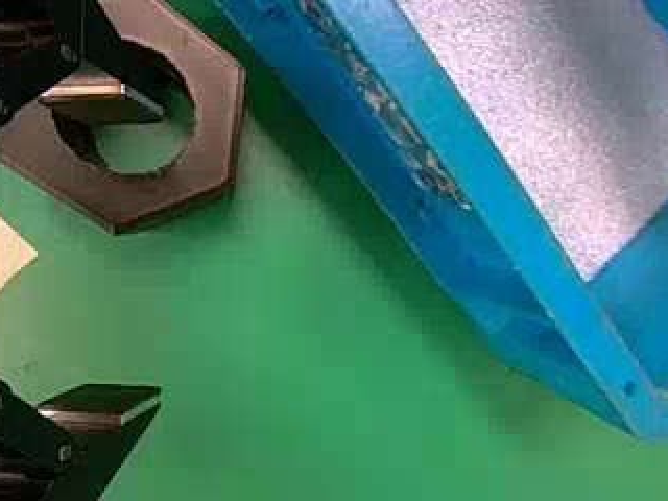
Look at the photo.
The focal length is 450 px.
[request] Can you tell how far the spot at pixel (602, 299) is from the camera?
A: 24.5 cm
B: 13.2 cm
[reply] A
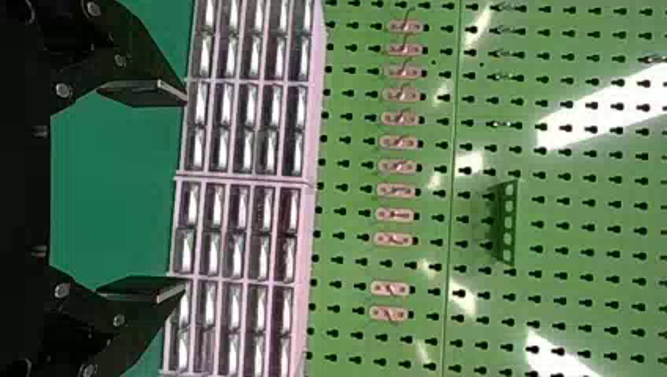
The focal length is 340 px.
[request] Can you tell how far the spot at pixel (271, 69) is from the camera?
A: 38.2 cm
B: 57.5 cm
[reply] B
